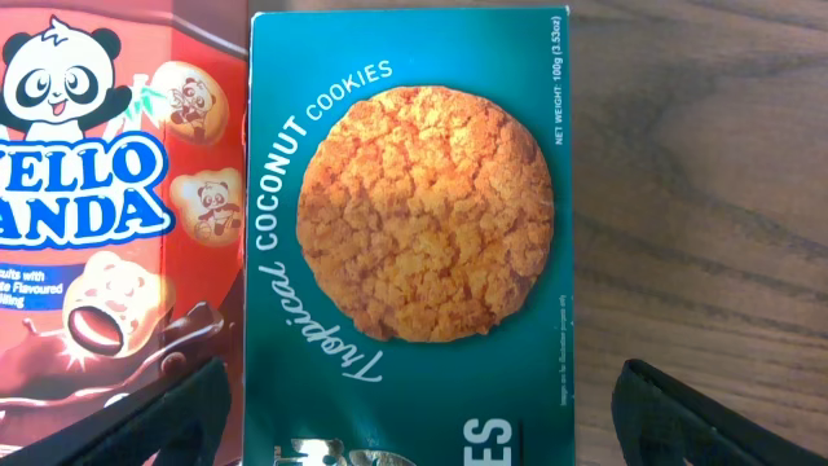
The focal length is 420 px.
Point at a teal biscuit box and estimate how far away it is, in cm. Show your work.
Location: (409, 334)
Opposite edges: (247, 236), (571, 236)
Size in pixels = 571 - 247 = 324 px
Physical size ~ 7.6 cm
Distance from the camera = focal length * physical size / size in pixels = 420 * 7.6 / 324 = 9.9 cm
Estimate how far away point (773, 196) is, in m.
0.137
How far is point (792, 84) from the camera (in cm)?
13.9
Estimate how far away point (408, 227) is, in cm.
9.8
